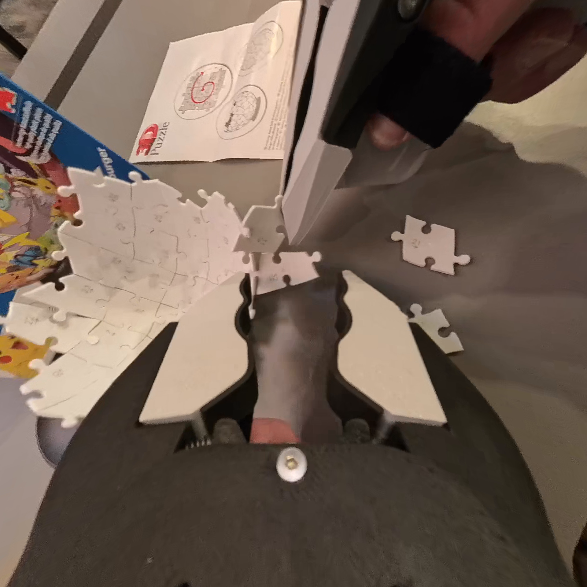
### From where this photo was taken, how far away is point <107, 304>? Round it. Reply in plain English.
16 centimetres or so.

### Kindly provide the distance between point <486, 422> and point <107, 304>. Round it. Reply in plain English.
It comes to 19 centimetres.

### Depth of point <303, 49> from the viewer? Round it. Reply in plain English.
11 centimetres from the camera.

